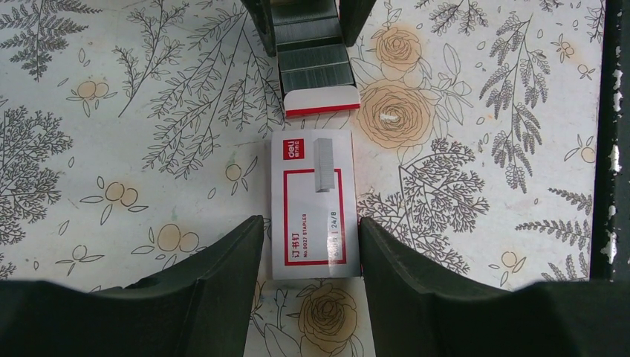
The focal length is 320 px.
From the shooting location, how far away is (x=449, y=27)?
18.4cm

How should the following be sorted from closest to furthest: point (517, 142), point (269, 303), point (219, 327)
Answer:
point (219, 327), point (269, 303), point (517, 142)

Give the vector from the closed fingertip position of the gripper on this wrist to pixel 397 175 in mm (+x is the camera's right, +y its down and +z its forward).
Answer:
(43, -22, 11)

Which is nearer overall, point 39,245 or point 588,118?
point 39,245

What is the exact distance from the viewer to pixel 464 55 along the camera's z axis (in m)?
0.179

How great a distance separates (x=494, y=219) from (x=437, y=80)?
79 mm

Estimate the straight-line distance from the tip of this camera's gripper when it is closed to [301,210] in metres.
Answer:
0.010

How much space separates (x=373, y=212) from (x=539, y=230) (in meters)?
0.082

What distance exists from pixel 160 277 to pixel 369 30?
167 millimetres

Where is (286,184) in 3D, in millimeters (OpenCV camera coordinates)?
(-14, 1, 146)

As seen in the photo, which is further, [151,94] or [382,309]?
[151,94]

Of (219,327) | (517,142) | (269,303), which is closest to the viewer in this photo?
(219,327)

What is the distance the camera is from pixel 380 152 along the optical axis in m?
0.163

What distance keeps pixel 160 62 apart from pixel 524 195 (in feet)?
0.669

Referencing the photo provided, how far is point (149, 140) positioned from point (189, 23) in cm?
7.3

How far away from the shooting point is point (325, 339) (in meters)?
0.140

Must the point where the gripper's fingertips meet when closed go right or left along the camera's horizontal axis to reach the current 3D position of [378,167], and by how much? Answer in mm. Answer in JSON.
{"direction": "right", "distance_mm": 33}

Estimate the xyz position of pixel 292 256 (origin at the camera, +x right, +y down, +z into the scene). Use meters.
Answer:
(-0.010, 0.032, 0.138)

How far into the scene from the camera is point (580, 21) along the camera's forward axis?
0.186 m

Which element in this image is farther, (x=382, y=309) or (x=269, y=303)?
(x=269, y=303)

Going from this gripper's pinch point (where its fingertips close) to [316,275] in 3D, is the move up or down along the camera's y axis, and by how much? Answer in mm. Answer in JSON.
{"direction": "down", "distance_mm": 21}

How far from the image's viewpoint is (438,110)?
0.558ft

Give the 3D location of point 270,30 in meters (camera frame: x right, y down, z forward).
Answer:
(-0.021, -0.069, 0.146)

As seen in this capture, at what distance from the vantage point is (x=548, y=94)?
174 mm

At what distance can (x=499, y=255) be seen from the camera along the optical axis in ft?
0.495

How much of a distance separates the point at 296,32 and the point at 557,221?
0.164m

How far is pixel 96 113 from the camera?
16.6cm
